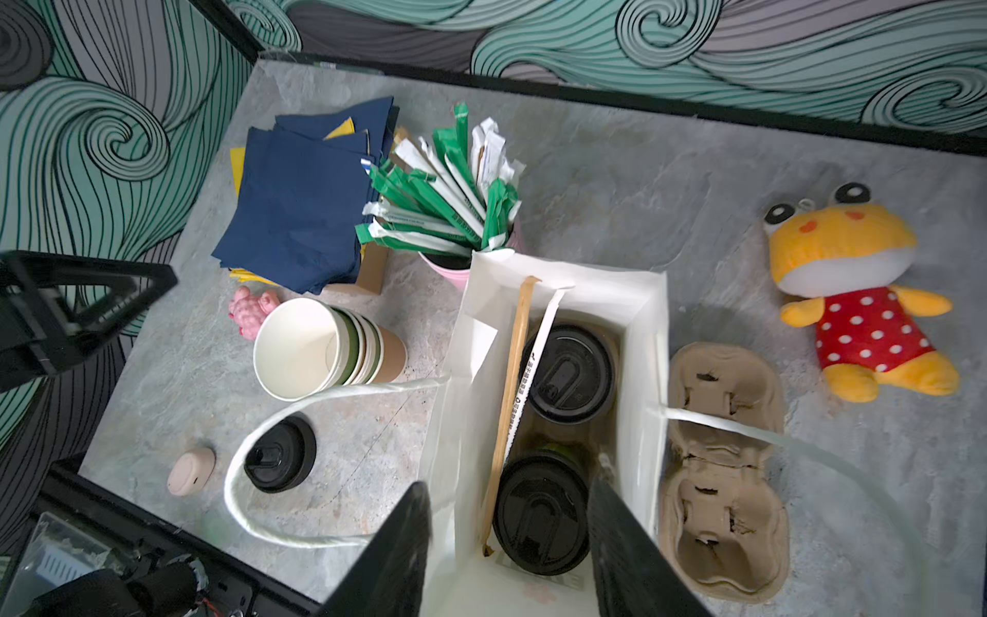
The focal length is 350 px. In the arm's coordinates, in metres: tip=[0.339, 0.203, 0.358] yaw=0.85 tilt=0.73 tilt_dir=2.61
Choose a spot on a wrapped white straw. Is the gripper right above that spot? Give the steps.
Wrapped white straw: at (545, 331)
Going straight down, the gripper lands at: (550, 419)
Error right in the picture ~ 0.007 m
Error up in the picture ~ 0.068 m
Picture right, in the arm's axes = (cos(yaw), sin(yaw)) = (cos(0.85), sin(0.85)) = (0.660, 0.751)
Picture up, in the arm's axes = (-sin(yaw), cos(yaw)) = (-0.751, 0.660)
Move = error right * picture right + error up * picture up = 0.007 * (0.660, 0.751) + 0.068 * (-0.751, 0.660) = (-0.046, 0.050) m
Goal = tip + move = (0.339, 0.203) + (-0.046, 0.050) = (0.293, 0.253) m
Distance to move = sqrt((-0.046)**2 + 0.050**2) = 0.068 m
Lined up (within 0.02 m)? 0.068 >= 0.02, so no
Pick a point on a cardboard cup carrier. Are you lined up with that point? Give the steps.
Cardboard cup carrier: at (720, 482)
Going straight down, the gripper lands at: (550, 419)
Error right in the picture ~ 0.169 m
Error up in the picture ~ -0.053 m
Picture right, in the arm's axes = (cos(yaw), sin(yaw)) = (cos(0.85), sin(0.85)) = (0.660, 0.751)
Picture up, in the arm's axes = (-sin(yaw), cos(yaw)) = (-0.751, 0.660)
Move = error right * picture right + error up * picture up = 0.169 * (0.660, 0.751) + (-0.053) * (-0.751, 0.660) = (0.151, 0.092) m
Goal = tip + move = (0.339, 0.203) + (0.151, 0.092) = (0.490, 0.295) m
Distance to move = sqrt(0.151**2 + 0.092**2) = 0.177 m
Lined up (within 0.02 m)? 0.177 >= 0.02, so no
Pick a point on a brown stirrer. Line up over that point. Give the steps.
Brown stirrer: at (512, 384)
Going straight down, the gripper lands at: (550, 419)
Error right in the picture ~ -0.020 m
Error up in the picture ~ 0.035 m
Picture right, in the arm's axes = (cos(yaw), sin(yaw)) = (cos(0.85), sin(0.85)) = (0.660, 0.751)
Picture up, in the arm's axes = (-sin(yaw), cos(yaw)) = (-0.751, 0.660)
Move = error right * picture right + error up * picture up = -0.020 * (0.660, 0.751) + 0.035 * (-0.751, 0.660) = (-0.039, 0.008) m
Goal = tip + move = (0.339, 0.203) + (-0.039, 0.008) = (0.300, 0.211) m
Distance to move = sqrt((-0.039)**2 + 0.008**2) = 0.040 m
Lined up already (within 0.02 m)? 0.040 >= 0.02, so no
